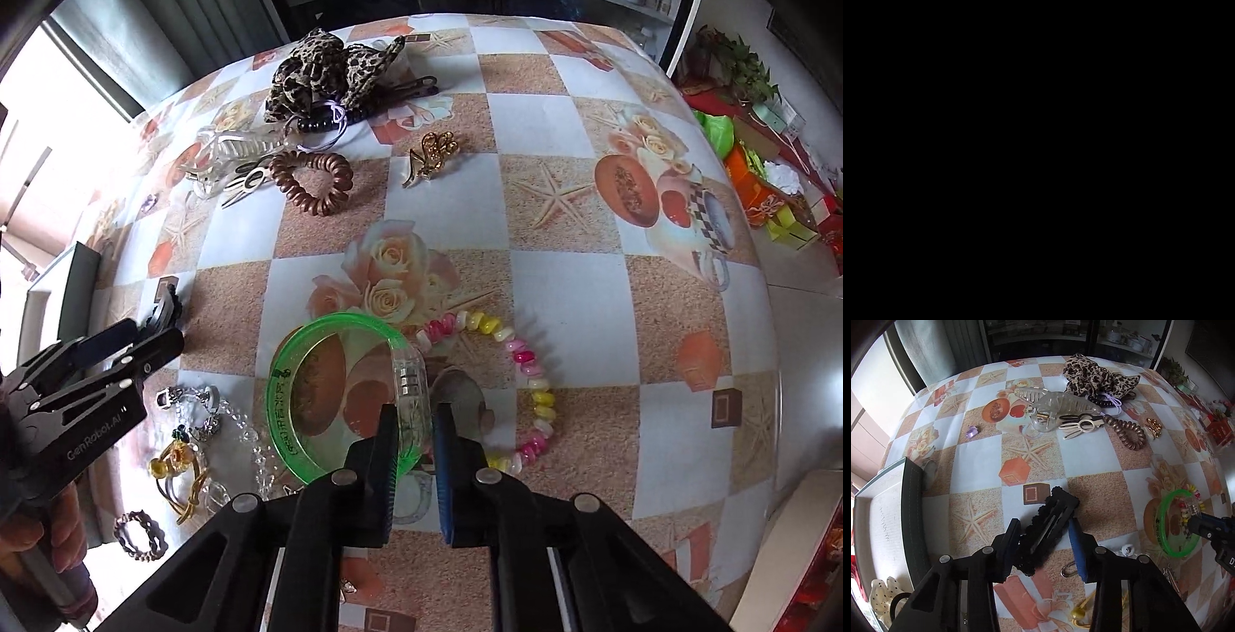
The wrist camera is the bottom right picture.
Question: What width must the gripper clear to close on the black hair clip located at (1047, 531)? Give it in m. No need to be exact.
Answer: 0.03

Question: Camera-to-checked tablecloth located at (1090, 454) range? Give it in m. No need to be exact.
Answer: 0.15

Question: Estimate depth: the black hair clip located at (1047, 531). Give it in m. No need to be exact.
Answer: 0.12

